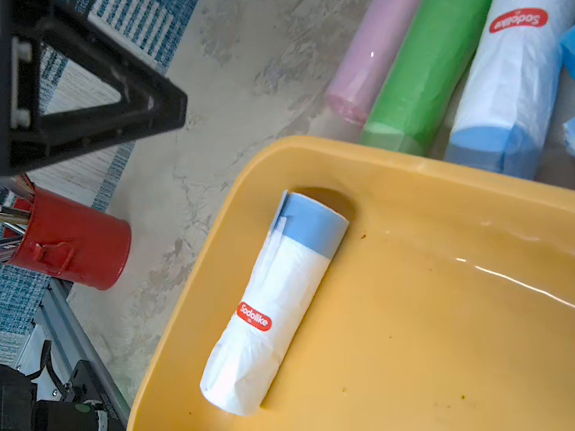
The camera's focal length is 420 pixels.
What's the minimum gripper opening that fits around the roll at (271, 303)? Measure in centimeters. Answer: Around 4.4 centimeters.
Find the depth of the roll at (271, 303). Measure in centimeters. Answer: Around 28.4 centimeters.
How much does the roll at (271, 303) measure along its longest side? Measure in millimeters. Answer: Around 147 millimeters.
